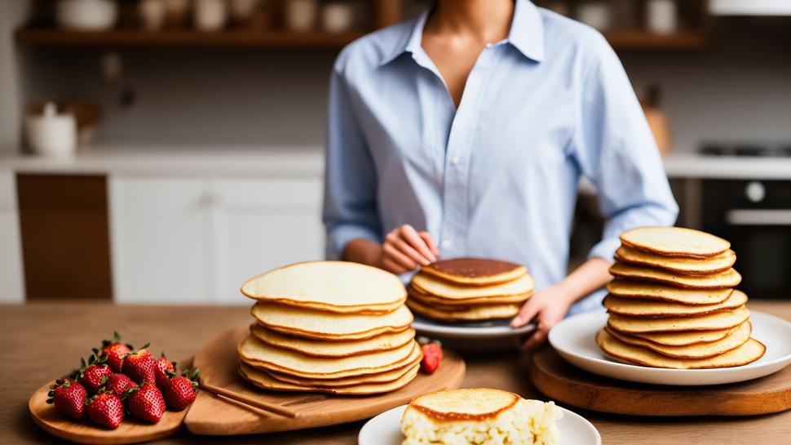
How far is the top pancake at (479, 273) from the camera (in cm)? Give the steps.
Endpoints: (420, 268), (525, 274)
Real size ≈ 17.4 cm
Size in the image = √((525 - 420)² + (274 - 268)²) = 105 px
Focal length ≈ 850 px
Distance = focal length · real size / size in the image = 850 · 17.4 / 105 = 140.9 cm
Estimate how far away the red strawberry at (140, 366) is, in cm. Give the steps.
Endpoints: (146, 344), (146, 382)
Real size ≈ 5.0 cm
Size in the image = 382 - 344 = 38 px
Distance = focal length · real size / size in the image = 850 · 5.0 / 38 = 111.8 cm
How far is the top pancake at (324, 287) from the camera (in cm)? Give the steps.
Endpoints: (244, 283), (406, 297)
Real size ≈ 22.9 cm
Size in the image = √((406 - 244)² + (297 - 283)²) = 163 px
Distance = focal length · real size / size in the image = 850 · 22.9 / 163 = 119.4 cm
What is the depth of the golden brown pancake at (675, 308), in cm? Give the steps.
Endpoints: (605, 307), (746, 302)
Real size ≈ 19.1 cm
Size in the image = √((746 - 605)² + (307 - 302)²) = 141 px
Distance = focal length · real size / size in the image = 850 · 19.1 / 141 = 115.1 cm
